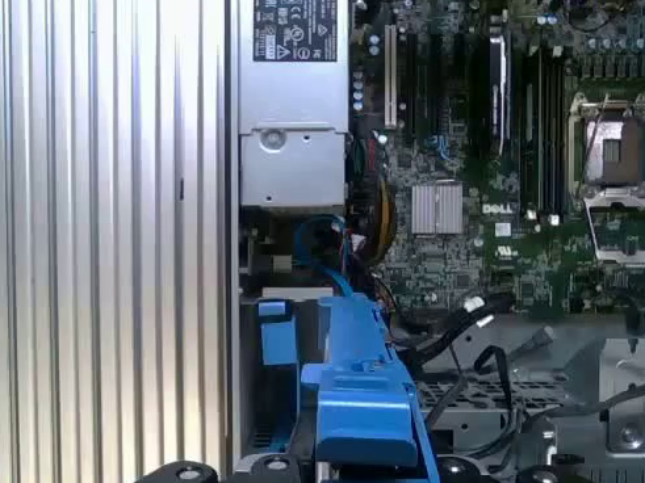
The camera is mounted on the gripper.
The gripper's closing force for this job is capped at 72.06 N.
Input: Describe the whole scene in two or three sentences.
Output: An opened desktop computer is seen from above, with a green circuit board, a metal power supply and bright blue plastic parts among loose cables. A ribbed, silvery metal surface fills the left side. Dark, rounded gripper parts show along the bottom edge.
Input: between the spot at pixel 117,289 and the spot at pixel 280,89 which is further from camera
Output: It's the spot at pixel 117,289.
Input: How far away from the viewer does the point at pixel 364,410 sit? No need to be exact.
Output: Close to 11 cm.
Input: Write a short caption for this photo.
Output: Inside an opened desktop computer
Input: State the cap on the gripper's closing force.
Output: 72.06 N
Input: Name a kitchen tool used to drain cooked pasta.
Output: A colander
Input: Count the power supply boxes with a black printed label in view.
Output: There is one power supply box with a black label.
